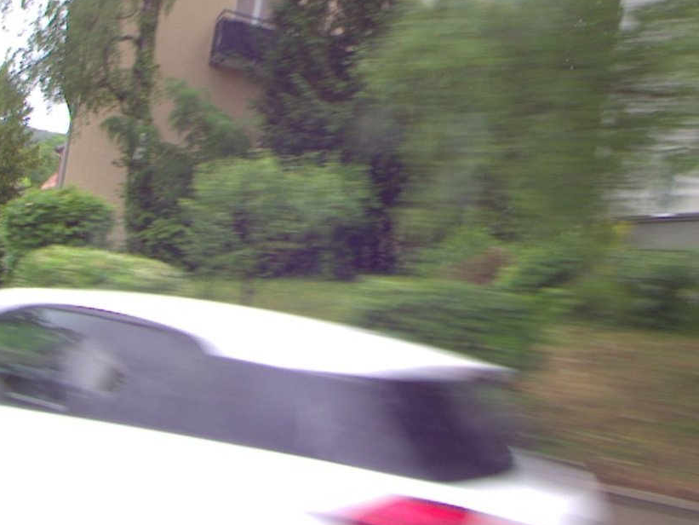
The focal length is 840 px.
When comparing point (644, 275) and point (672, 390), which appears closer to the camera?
point (672, 390)

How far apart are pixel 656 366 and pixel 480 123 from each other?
145 inches

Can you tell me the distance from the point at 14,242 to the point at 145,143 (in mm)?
3970

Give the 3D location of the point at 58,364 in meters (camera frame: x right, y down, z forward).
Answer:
(-1.04, 0.35, 2.91)

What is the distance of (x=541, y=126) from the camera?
6.26m

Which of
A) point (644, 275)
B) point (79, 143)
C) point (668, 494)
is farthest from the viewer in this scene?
point (79, 143)

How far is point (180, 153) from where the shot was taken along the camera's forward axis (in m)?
19.7

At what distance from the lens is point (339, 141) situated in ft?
52.7

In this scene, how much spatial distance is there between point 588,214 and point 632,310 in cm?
329

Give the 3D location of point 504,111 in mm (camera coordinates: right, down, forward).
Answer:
(1050, -1000, 5942)

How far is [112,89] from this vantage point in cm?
1862

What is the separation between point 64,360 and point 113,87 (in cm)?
1693

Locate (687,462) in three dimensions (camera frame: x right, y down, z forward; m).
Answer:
(2.33, 1.34, 5.99)

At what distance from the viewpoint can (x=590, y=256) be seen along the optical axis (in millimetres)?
7724

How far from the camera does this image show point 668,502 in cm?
525

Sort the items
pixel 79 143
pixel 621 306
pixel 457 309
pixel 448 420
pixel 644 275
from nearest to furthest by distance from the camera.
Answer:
pixel 448 420, pixel 457 309, pixel 621 306, pixel 644 275, pixel 79 143

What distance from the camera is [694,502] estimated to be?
5239 millimetres

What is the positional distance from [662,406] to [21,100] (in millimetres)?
14639

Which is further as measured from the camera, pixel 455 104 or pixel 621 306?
pixel 621 306

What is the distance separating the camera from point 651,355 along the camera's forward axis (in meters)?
8.20

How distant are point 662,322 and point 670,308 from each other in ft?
0.57

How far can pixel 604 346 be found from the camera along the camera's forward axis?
8524mm

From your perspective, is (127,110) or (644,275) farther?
(127,110)
